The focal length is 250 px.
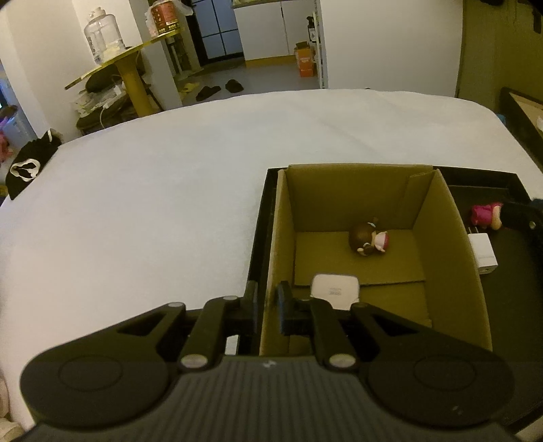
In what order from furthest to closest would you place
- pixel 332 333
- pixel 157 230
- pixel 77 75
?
pixel 77 75 → pixel 157 230 → pixel 332 333

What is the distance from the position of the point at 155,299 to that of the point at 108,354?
0.225 meters

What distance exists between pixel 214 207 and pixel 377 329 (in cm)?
29.1

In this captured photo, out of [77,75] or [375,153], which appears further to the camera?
[77,75]

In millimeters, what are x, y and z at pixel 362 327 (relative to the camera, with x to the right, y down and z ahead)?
(32, 34, 77)

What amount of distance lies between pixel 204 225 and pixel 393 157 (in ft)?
0.975

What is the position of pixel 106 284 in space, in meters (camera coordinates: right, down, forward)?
(-0.217, 0.078, 0.281)

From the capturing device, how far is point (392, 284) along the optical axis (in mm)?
214

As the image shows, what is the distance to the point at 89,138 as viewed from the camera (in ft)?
2.232

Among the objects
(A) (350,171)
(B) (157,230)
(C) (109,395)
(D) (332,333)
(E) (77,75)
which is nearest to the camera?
(C) (109,395)

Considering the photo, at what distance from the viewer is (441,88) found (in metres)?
1.109

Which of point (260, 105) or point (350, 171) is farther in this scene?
point (260, 105)

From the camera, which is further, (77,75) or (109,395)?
(77,75)

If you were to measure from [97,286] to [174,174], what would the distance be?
0.735ft

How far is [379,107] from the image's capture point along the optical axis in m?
0.457

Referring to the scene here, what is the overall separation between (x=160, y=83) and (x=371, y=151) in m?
1.556

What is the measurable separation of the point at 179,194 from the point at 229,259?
0.155 metres

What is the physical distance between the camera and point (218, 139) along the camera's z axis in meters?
0.456

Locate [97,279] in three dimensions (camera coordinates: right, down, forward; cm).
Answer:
(-23.9, 7.4, 28.8)

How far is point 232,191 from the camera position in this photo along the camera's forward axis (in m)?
0.351

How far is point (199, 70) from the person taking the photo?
2.474 m

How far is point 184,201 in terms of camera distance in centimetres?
35.6

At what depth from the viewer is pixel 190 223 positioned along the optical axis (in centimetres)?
32.5
